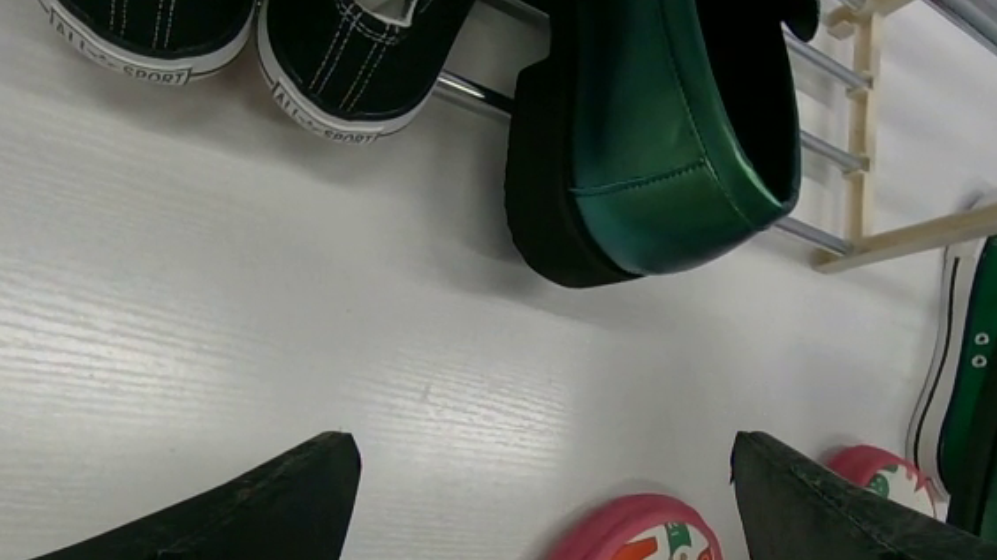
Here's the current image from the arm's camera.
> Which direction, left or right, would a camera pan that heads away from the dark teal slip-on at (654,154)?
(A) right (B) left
B
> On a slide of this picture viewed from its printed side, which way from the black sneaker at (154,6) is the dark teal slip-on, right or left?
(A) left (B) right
B
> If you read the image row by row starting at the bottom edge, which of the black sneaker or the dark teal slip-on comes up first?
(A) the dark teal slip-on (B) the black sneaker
A
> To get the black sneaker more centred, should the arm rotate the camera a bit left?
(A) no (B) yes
B
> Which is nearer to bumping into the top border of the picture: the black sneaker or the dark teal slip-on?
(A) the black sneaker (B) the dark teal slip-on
A
